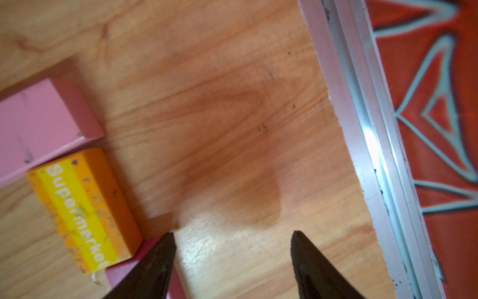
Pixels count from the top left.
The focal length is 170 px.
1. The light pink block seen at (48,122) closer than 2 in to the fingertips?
no
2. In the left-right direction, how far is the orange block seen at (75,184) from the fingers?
0.081 m left
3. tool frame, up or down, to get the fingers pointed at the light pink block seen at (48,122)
up
